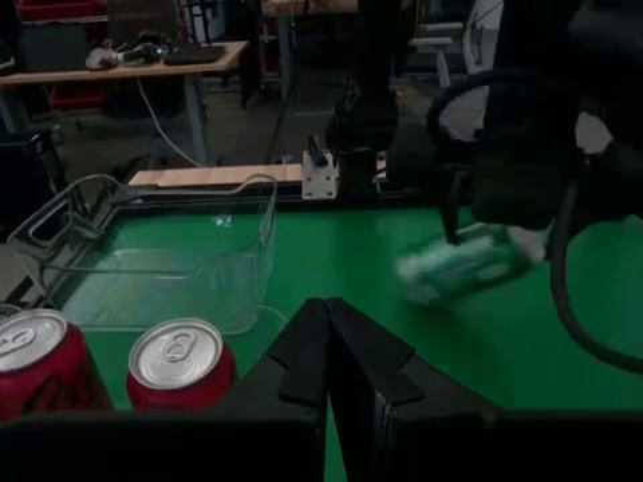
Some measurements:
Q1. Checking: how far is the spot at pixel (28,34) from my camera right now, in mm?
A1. approximately 2239 mm

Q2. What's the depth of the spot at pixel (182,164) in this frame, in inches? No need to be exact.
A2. approximately 115 in

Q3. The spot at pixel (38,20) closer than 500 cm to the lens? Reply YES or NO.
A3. YES

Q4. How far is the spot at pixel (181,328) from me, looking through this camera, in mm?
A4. approximately 268 mm

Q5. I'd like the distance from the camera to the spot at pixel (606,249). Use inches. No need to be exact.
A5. approximately 22 in

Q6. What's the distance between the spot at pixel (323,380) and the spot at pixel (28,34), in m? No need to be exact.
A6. approximately 2.94 m

